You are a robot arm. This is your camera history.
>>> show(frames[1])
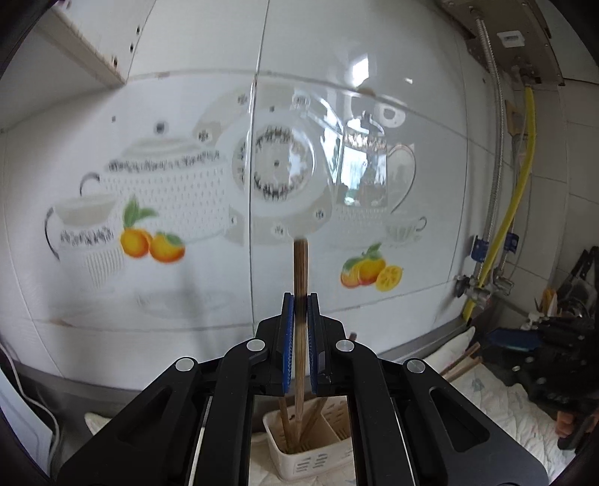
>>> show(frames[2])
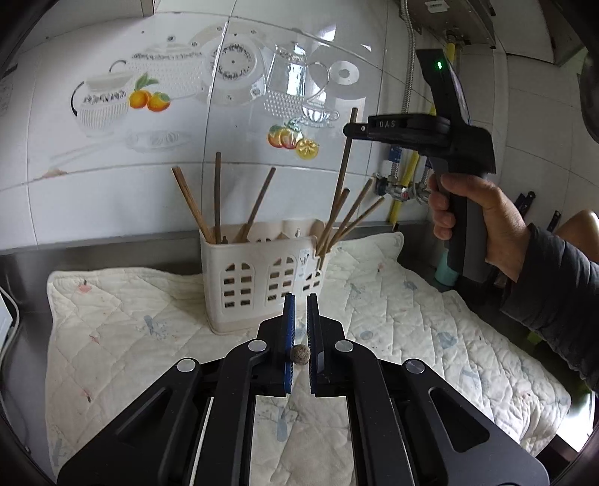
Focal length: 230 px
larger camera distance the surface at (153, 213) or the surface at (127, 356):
The surface at (153, 213)
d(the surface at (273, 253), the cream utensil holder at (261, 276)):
3.5 centimetres
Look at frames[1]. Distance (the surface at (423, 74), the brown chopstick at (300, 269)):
30.4 centimetres
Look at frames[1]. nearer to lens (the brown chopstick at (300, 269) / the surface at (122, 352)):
The brown chopstick at (300, 269)
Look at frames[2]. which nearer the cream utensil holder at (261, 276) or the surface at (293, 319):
The surface at (293, 319)
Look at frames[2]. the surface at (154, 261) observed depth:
30.2 centimetres
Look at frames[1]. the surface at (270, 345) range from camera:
8.2 centimetres
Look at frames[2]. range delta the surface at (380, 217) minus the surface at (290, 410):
34.6 centimetres
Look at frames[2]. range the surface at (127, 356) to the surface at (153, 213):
21.3 centimetres
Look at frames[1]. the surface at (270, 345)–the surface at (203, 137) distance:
16.8 centimetres
